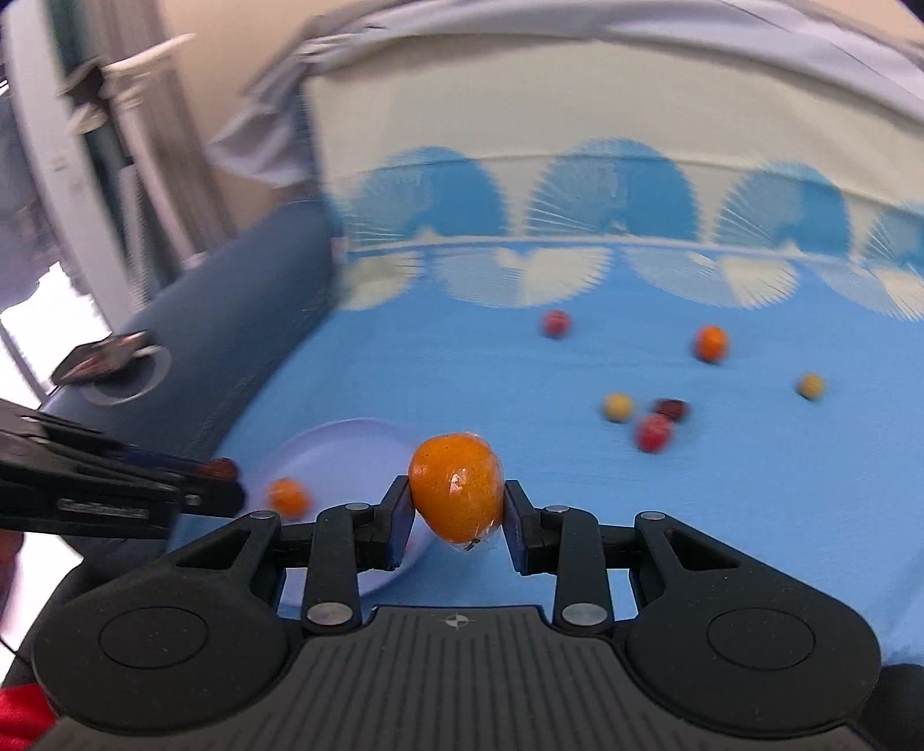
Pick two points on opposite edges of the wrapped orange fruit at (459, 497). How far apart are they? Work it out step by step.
Actual size ≈ 3.6 cm
Edges: (445, 435), (471, 546)
Apparent size = √((471 - 445)² + (546 - 435)²) = 114 px
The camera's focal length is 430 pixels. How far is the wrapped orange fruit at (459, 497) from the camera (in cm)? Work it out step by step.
Depth = focal length × actual size / apparent size = 430 × 3.6 / 114 = 13.6 cm
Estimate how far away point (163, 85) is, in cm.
63.7
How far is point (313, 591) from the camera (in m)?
0.06
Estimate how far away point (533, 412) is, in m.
0.41
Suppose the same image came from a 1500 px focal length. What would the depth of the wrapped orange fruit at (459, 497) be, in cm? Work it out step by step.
Depth = focal length × actual size / apparent size = 1500 × 3.6 / 114 = 47.4 cm
